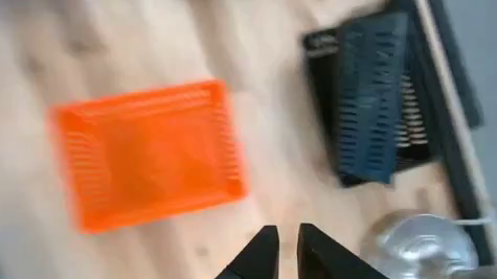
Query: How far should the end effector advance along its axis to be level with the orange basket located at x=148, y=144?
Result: 0.242 meters.
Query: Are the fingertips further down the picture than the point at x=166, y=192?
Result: Yes.
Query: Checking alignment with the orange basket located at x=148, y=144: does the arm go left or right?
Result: Left.
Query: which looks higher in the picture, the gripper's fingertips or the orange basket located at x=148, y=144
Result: The orange basket located at x=148, y=144.
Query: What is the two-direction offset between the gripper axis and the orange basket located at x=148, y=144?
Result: 0.120 meters left / 0.030 meters down.
